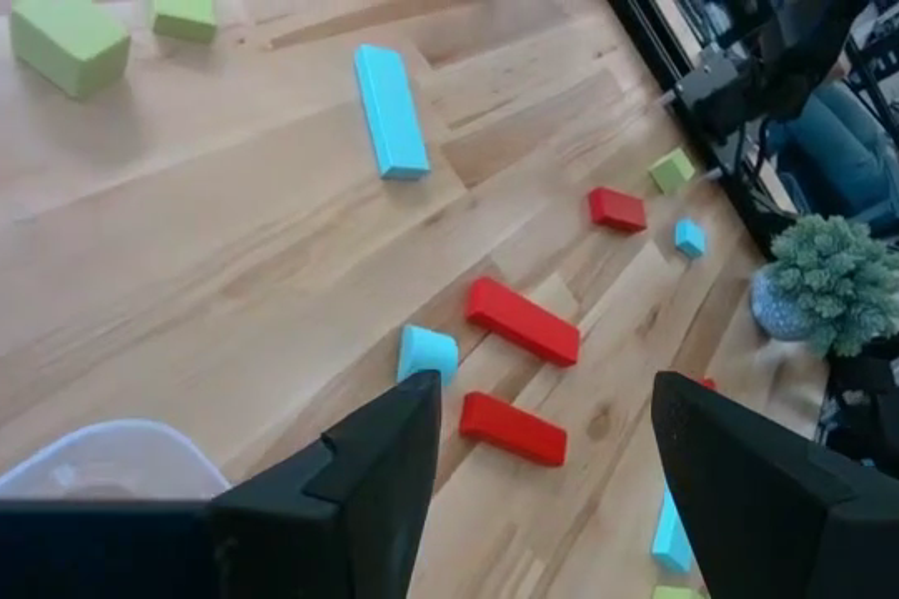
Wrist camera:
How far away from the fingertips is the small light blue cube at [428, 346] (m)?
0.211 m.
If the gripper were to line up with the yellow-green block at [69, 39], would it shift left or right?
Left.
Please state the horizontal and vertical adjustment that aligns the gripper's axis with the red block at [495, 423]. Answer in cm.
Left: 1.9 cm; down: 12.4 cm.
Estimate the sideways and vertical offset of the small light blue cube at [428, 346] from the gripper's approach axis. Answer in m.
Left: 0.057 m; down: 0.074 m.
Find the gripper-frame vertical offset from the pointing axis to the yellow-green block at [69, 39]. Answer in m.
Up: 0.084 m.
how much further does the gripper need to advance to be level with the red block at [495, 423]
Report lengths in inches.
7.3 in.
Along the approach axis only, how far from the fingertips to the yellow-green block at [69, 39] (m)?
0.157 m.
